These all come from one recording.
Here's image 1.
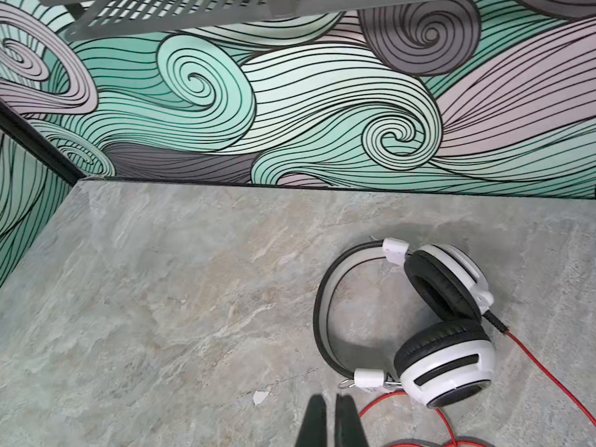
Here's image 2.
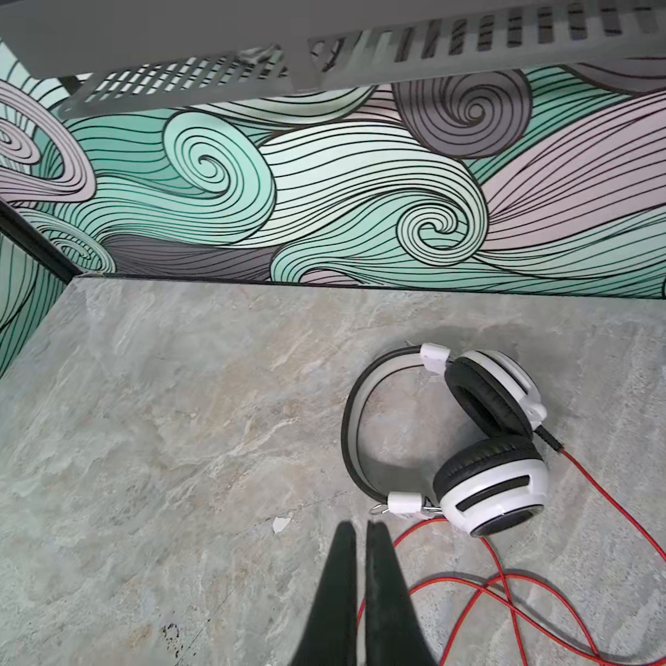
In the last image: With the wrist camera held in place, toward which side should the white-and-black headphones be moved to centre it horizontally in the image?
left
